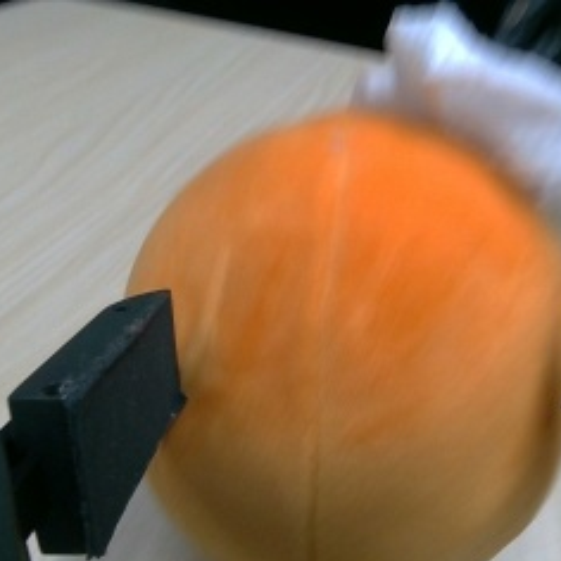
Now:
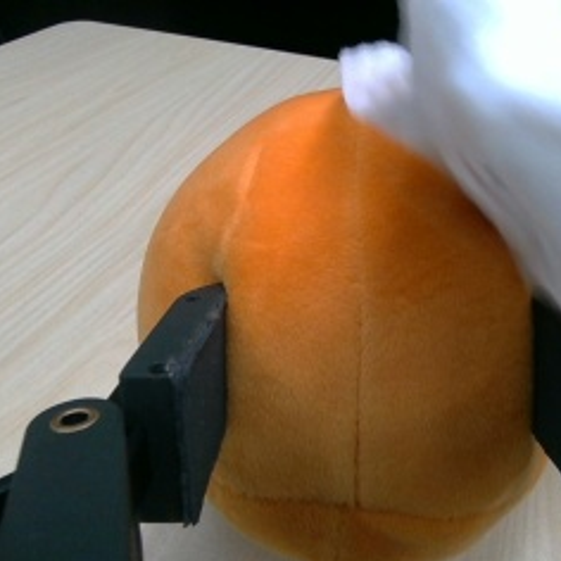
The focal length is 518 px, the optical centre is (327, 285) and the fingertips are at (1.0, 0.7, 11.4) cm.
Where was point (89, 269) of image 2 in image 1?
[87, 233]
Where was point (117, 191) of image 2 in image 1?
[111, 158]
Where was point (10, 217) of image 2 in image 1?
[0, 181]
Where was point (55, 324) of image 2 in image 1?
[55, 285]
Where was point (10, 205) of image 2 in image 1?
out of view
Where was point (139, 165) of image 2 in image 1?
[131, 134]
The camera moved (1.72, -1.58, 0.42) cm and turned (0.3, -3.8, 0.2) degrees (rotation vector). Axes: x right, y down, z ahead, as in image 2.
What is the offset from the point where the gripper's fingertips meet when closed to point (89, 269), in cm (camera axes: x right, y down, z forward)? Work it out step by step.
Same point in image 1: (87, 233)
Lens distortion: small
Without the rotation = (87, 233) rotated by (-0.3, 3.8, -0.2) degrees = (127, 238)
Shift in x = 127 − 89 = 38 px
Pixels from centre = 127 − 327 = -200 px
Depth = (focal length × move right − pixels from centre × move ahead) ÷ shift = (518 × 1.72 − (-200) × 0.42) ÷ 38 = (890.96 − (-84)) ÷ 38 = 974.96 ÷ 38 = 25.7 cm
Right of the camera = (x − centre x) × depth ÷ focal length = (89 − 327) × 25.7 ÷ 518 = -11.8 cm
Down from the camera = (y − centre y) × depth ÷ focal length = (269 − 285) × 25.7 ÷ 518 = -0.8 cm
Offset = (right, down, depth) − fingertips = (-11.8, -0.8, 25.7) − (1.0, 0.7, 11.4) = (-12.8, -1.5, 14.3) cm
Between the fingers? no
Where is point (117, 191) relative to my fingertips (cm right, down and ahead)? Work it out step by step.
Same point in image 1: (111, 158)
Lens distortion: small
Without the rotation = (111, 158) rotated by (-0.3, 3.8, -0.2) degrees = (150, 165)
Shift in x = 150 − 117 = 33 px
Pixels from centre = 150 − 327 = -177 px
Depth = (focal length × move right − pixels from centre × move ahead) ÷ shift = (518 × 1.72 − (-177) × 0.42) ÷ 33 = (890.96 − (-74.34)) ÷ 33 = 965.3 ÷ 33 = 29.3 cm
Right of the camera = (x − centre x) × depth ÷ focal length = (117 − 327) × 29.3 ÷ 518 = -11.9 cm
Down from the camera = (y − centre y) × depth ÷ focal length = (191 − 285) × 29.3 ÷ 518 = -5.3 cm
Offset = (right, down, depth) − fingertips = (-11.9, -5.3, 29.3) − (1.0, 0.7, 11.4) = (-12.9, -6.0, 17.9) cm
Between the fingers? no
